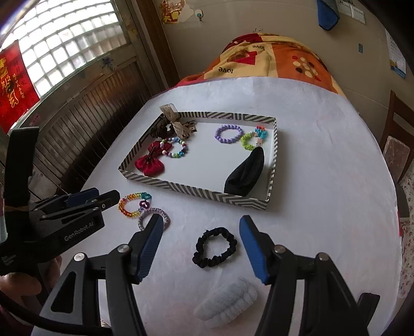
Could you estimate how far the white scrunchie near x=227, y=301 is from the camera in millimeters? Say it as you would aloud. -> One hundred forty-seven millimetres.
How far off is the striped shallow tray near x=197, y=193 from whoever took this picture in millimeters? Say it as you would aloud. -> Two hundred seventy-nine millimetres.
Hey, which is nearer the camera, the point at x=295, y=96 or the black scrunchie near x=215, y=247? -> The black scrunchie near x=215, y=247.
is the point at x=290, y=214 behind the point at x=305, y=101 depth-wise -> No.
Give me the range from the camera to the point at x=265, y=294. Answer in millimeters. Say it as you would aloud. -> One hundred sixty-nine millimetres.
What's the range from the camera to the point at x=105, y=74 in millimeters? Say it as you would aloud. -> Four hundred forty-four millimetres.
